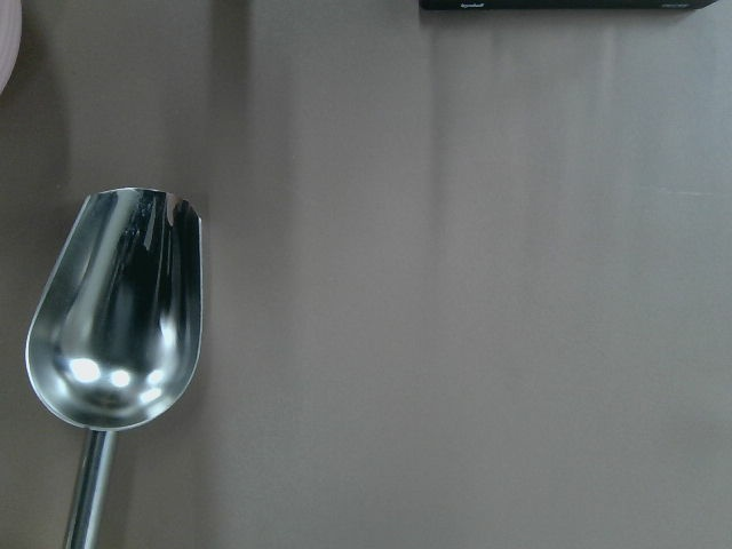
Taking depth into account, the surface at column 562, row 90 and the surface at column 275, row 175 are 21.2 centimetres apart.
Straight-line distance, the surface at column 641, row 486 to the surface at column 376, row 124: 34.0 centimetres.
The estimated distance from the surface at column 135, row 222 to the surface at column 403, row 324 is 18.9 centimetres.
The scene depth at the surface at column 275, row 175 is 35.5 centimetres.
The distance from the camera to the surface at column 562, row 90 is 37.6 centimetres.
Of the surface at column 312, row 74 and the surface at column 641, row 486, the lower depth value goes to the surface at column 312, row 74.
The camera sees the surface at column 403, row 324 at a depth of 37.4 centimetres.
